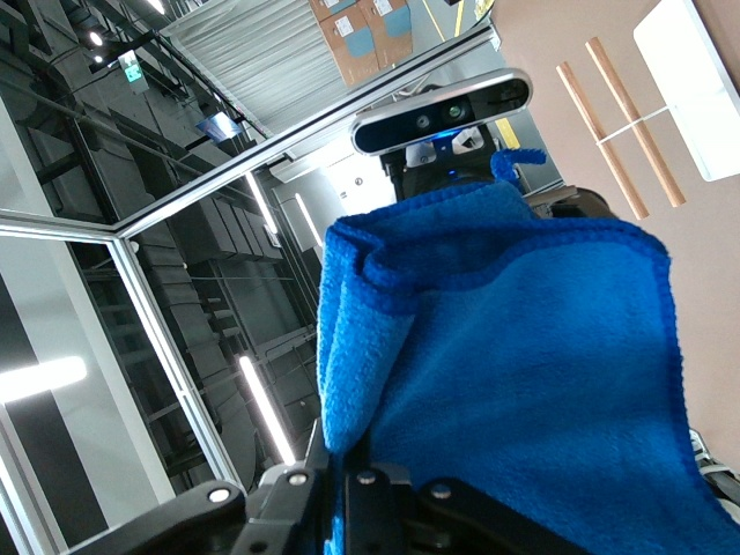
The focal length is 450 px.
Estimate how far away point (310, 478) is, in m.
0.118
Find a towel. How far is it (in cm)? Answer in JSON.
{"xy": [520, 393], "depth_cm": 15.3}
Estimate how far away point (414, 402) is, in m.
0.146
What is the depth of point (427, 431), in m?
0.148
